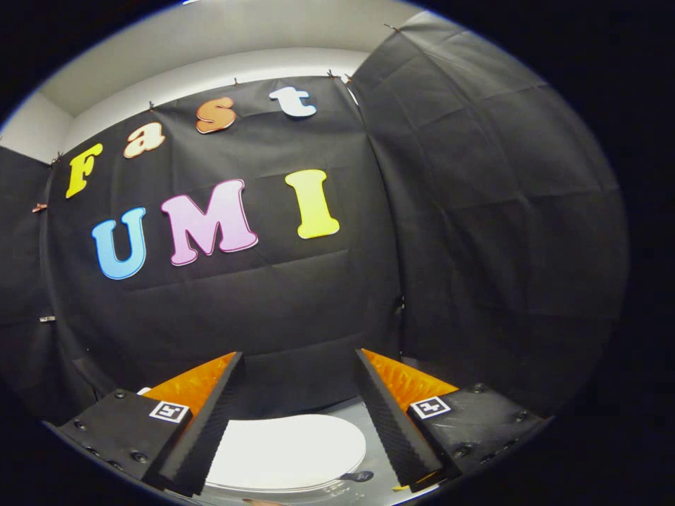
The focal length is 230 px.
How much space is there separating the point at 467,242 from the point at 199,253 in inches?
36.46

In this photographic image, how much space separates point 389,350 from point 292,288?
54.5 cm

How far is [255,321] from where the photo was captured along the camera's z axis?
752mm

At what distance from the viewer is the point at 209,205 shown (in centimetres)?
75.2

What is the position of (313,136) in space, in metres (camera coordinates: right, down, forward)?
(-0.082, -0.570, 0.863)

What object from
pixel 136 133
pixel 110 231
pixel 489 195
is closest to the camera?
pixel 489 195

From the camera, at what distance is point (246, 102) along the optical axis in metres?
0.82

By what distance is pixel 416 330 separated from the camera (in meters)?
0.87

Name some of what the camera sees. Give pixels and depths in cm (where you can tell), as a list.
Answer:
- black cloth wall (280, 309): 77.5 cm
- grey floor strip (373, 443)
- white toilet lid (287, 450)

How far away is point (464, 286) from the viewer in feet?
2.27

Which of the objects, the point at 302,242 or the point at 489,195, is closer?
the point at 489,195

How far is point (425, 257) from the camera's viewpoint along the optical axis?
2.684 feet

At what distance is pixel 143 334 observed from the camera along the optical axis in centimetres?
64.4

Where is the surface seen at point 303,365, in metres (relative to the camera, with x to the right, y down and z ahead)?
(-0.116, 0.496, 0.780)

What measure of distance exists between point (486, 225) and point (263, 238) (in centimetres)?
74.3

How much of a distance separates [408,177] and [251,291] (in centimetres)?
75.5

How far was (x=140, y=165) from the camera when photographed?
0.70 meters

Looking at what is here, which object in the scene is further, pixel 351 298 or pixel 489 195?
pixel 351 298
